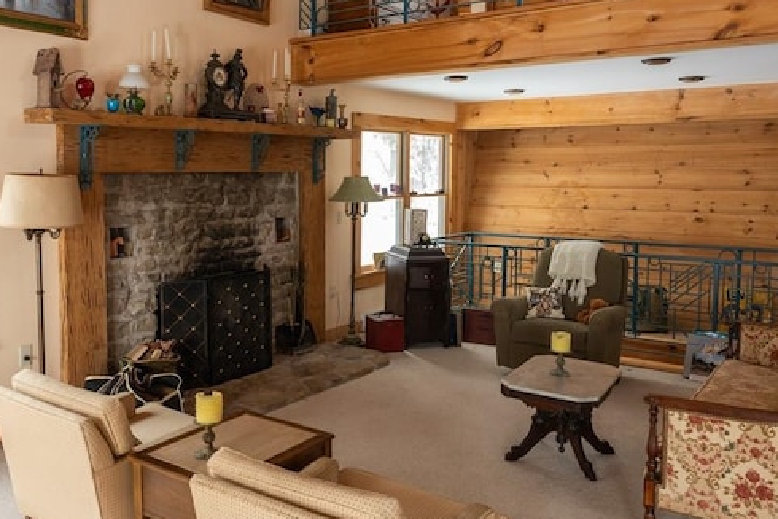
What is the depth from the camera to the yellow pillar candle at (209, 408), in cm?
251.0
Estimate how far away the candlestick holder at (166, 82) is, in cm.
457.8
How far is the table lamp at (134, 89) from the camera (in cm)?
432.8
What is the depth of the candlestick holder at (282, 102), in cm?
558.6
